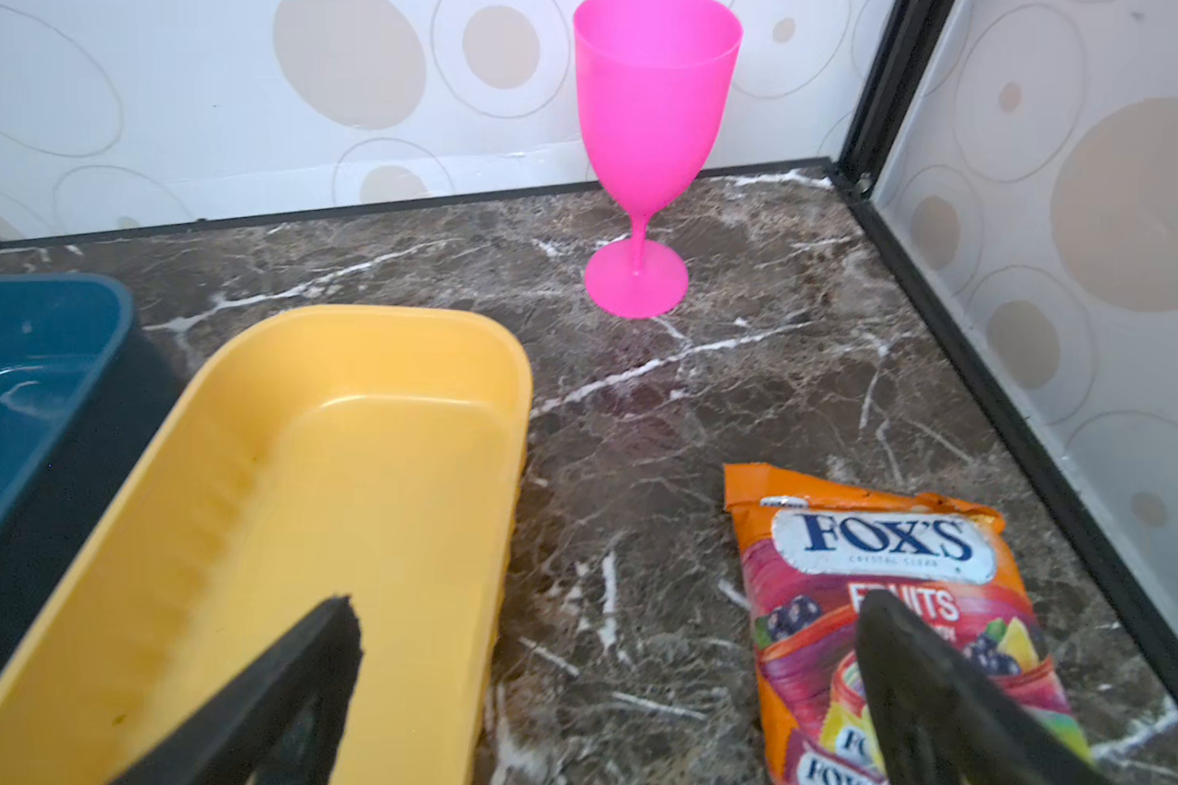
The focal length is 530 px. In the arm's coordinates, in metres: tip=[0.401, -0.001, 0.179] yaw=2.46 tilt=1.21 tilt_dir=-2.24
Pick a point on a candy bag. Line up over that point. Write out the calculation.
Candy bag: at (831, 543)
Where the gripper would land: (612, 745)
Gap right in the image ≈ 0.098 m
Gap up in the image ≈ 0.064 m
Image right, in the arm's axes = (cos(yaw), sin(yaw)) = (cos(2.46), sin(2.46)) = (-0.777, 0.630)
Image up, in the arm's axes = (-sin(yaw), cos(yaw)) = (-0.630, -0.777)
Move = gap right × image right + gap up × image up = 0.098 × (-0.777, 0.630) + 0.064 × (-0.630, -0.777) = (-0.116, 0.012) m
New position = tip + move = (0.401, -0.001) + (-0.116, 0.012) = (0.285, 0.011) m
Length of the move = √((-0.116)² + 0.012²) = 0.117 m
Already lined up (within 0.02 m)? 0.117 ≥ 0.02, so no
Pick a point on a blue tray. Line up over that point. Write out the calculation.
Blue tray: at (16, 391)
Where the gripper would land: (612, 745)
Gap right in the image ≈ -0.362 m
Gap up in the image ≈ 0.164 m
Image right, in the arm's axes = (cos(yaw), sin(yaw)) = (cos(2.46), sin(2.46)) = (-0.777, 0.630)
Image up, in the arm's axes = (-sin(yaw), cos(yaw)) = (-0.630, -0.777)
Move = gap right × image right + gap up × image up = -0.362 × (-0.777, 0.630) + 0.164 × (-0.630, -0.777) = (0.178, -0.355) m
New position = tip + move = (0.401, -0.001) + (0.178, -0.355) = (0.579, -0.356) m
Length of the move = √(0.178² + (-0.355)²) = 0.397 m
Already lined up (within 0.02 m)? 0.397 ≥ 0.02, so no
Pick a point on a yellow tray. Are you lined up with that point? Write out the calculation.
Yellow tray: at (326, 473)
Where the gripper would land: (612, 745)
Gap right in the image ≈ -0.153 m
Gap up in the image ≈ 0.111 m
Image right, in the arm's axes = (cos(yaw), sin(yaw)) = (cos(2.46), sin(2.46)) = (-0.777, 0.630)
Image up, in the arm's axes = (-sin(yaw), cos(yaw)) = (-0.630, -0.777)
Move = gap right × image right + gap up × image up = -0.153 × (-0.777, 0.630) + 0.111 × (-0.630, -0.777) = (0.049, -0.183) m
New position = tip + move = (0.401, -0.001) + (0.049, -0.183) = (0.450, -0.184) m
Length of the move = √(0.049² + (-0.183)²) = 0.189 m
Lined up (within 0.02 m)? 0.189 ≥ 0.02, so no
